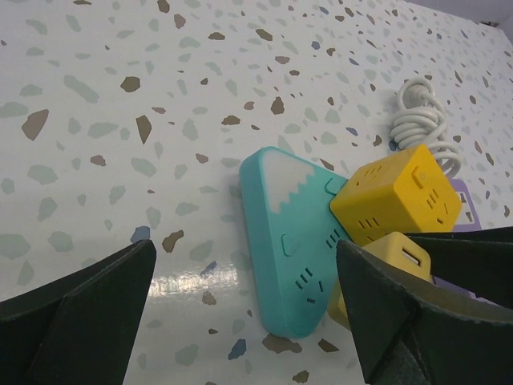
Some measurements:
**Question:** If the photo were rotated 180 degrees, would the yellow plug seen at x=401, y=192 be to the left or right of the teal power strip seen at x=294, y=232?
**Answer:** left

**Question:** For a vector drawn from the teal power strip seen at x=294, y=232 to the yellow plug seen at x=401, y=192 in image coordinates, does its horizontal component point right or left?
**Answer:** right

